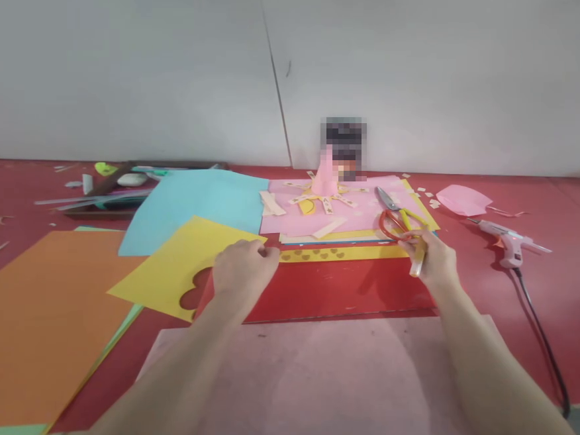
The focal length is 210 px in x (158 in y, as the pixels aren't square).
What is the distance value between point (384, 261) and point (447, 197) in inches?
10.81

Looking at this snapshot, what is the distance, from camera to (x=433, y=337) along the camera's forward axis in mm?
241

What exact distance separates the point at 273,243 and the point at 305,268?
3.50 inches

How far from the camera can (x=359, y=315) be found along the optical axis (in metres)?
0.279

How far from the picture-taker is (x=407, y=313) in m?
0.267

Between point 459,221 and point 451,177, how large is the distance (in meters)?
0.218

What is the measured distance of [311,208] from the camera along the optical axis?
44.3 cm

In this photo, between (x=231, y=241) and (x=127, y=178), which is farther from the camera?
(x=127, y=178)

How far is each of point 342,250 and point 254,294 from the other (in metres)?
0.155

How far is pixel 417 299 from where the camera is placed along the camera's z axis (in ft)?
0.909

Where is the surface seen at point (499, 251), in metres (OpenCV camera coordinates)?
(0.394, 0.087, 0.314)

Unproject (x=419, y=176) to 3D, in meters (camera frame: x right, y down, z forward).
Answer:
(0.348, -0.149, 0.509)

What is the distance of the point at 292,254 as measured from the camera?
0.350 m

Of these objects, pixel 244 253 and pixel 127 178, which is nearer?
pixel 244 253

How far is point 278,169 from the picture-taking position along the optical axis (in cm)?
57.4

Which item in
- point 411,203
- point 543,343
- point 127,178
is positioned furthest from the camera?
point 127,178

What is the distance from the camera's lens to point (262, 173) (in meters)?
0.559

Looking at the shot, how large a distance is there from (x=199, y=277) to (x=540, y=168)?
89.8cm

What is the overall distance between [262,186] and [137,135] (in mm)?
317

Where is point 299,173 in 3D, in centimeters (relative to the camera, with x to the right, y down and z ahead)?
(2.8, -15.0, 55.6)

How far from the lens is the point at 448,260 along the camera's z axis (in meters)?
0.248

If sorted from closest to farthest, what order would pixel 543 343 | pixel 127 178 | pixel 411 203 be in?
pixel 543 343 → pixel 411 203 → pixel 127 178

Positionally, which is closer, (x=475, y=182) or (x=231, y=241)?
(x=231, y=241)
